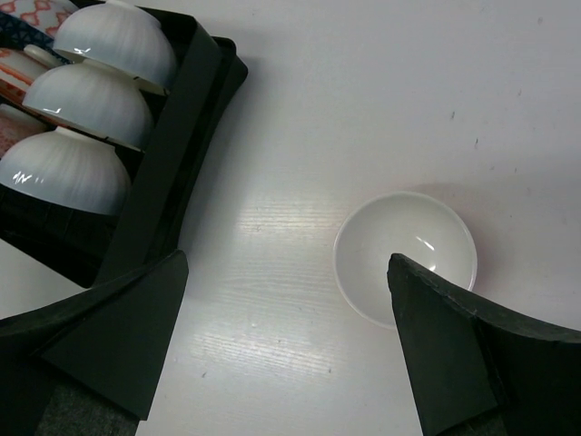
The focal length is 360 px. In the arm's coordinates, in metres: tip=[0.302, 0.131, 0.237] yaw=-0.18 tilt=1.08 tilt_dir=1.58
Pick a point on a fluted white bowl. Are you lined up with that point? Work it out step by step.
Fluted white bowl: at (61, 167)
Going straight down, the gripper lands at: (366, 270)
Offset right in the picture ≈ -0.244 m
Offset up in the picture ≈ 0.087 m
Picture right, in the arm's axes = (cos(yaw), sin(yaw)) = (cos(-0.18), sin(-0.18)) = (0.984, -0.179)
Picture up, in the arm's axes = (-sin(yaw), cos(yaw)) = (0.179, 0.984)
Move = offset right · picture right + offset up · picture up = -0.244 · (0.984, -0.179) + 0.087 · (0.179, 0.984) = (-0.225, 0.129) m
Goal = tip + move = (0.302, 0.131) + (-0.225, 0.129) = (0.077, 0.260) m
Length of the move = √((-0.225)² + 0.129²) = 0.259 m
Lined up (within 0.02 m)? 0.259 ≥ 0.02, so no
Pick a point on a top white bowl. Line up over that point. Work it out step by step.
Top white bowl: at (410, 224)
Going straight down, the gripper lands at: (366, 270)
Offset right in the picture ≈ 0.043 m
Offset up in the picture ≈ 0.043 m
Picture right, in the arm's axes = (cos(yaw), sin(yaw)) = (cos(-0.18), sin(-0.18)) = (0.984, -0.179)
Picture up, in the arm's axes = (-sin(yaw), cos(yaw)) = (0.179, 0.984)
Move = offset right · picture right + offset up · picture up = 0.043 · (0.984, -0.179) + 0.043 · (0.179, 0.984) = (0.050, 0.035) m
Goal = tip + move = (0.302, 0.131) + (0.050, 0.035) = (0.352, 0.166) m
Length of the move = √(0.050² + 0.035²) = 0.061 m
Already lined up (within 0.02 m)? 0.061 ≥ 0.02, so no
